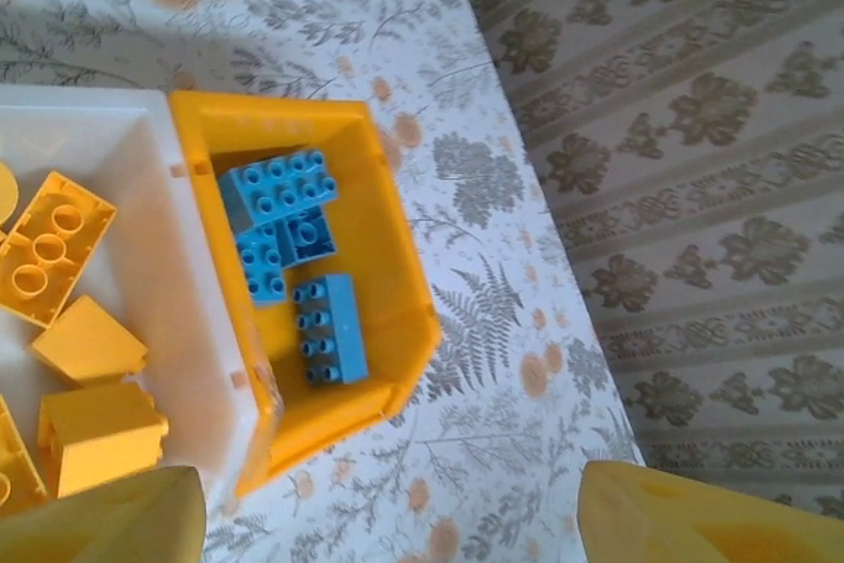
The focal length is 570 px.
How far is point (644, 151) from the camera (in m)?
0.569
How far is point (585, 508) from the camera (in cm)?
9.2
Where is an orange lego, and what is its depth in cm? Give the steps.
Location: (29, 278)
Endpoints: (9, 310), (83, 187)
Size in pixels = sqrt((83 - 9)**2 + (310 - 187)**2) = 144 px
Actual size ~ 6.3 cm
Distance = focal length * actual size / size in pixels = 570 * 6.3 / 144 = 24.9 cm
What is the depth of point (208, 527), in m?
0.285
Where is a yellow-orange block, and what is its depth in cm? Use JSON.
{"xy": [101, 433], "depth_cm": 22.1}
